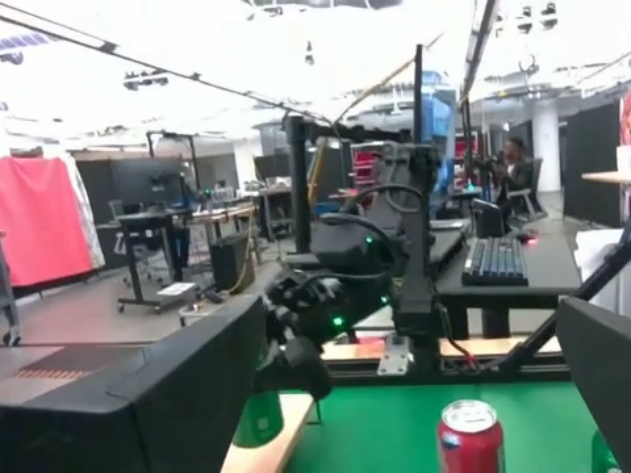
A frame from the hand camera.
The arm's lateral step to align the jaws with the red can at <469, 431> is 8.0cm right.
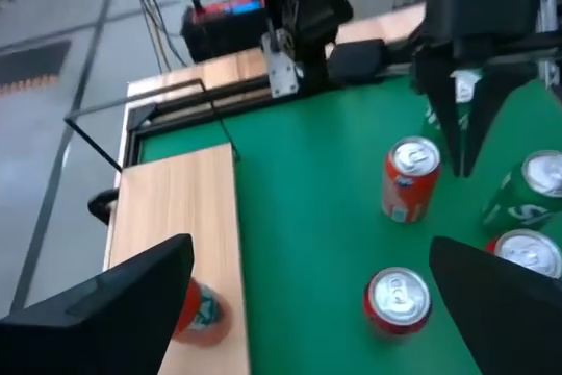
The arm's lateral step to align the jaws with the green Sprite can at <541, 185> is 25.4cm right.
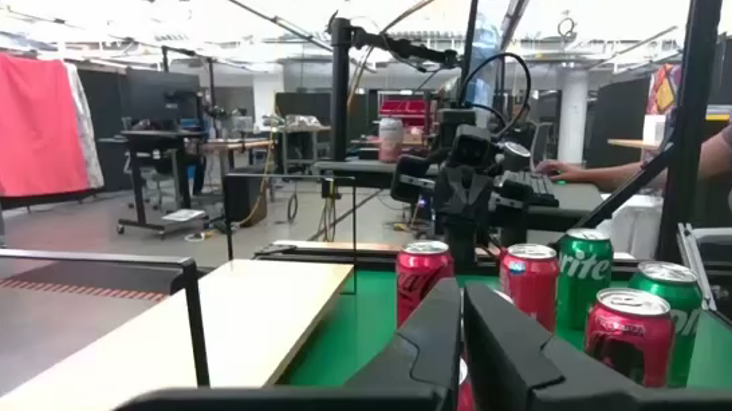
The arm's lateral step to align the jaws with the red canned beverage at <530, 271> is 10.3cm right.
